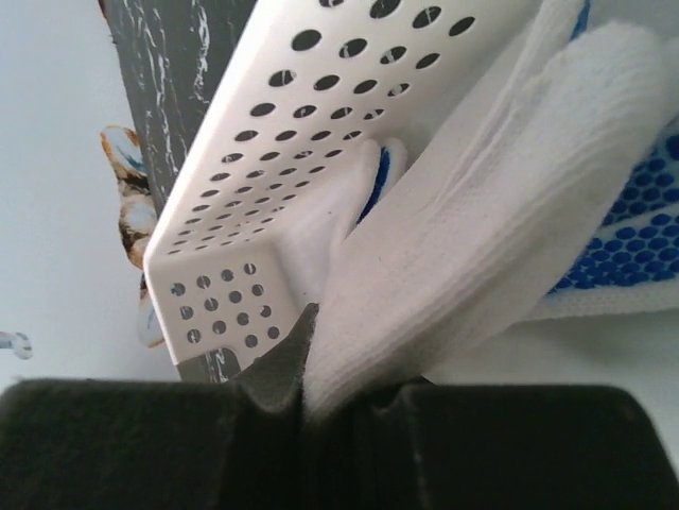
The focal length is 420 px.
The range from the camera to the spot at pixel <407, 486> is 3 centimetres.
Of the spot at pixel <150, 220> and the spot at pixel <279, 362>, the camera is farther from the spot at pixel <150, 220>.
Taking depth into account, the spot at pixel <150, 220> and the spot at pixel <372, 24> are 53 centimetres apart.
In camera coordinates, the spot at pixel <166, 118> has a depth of 41 centimetres.
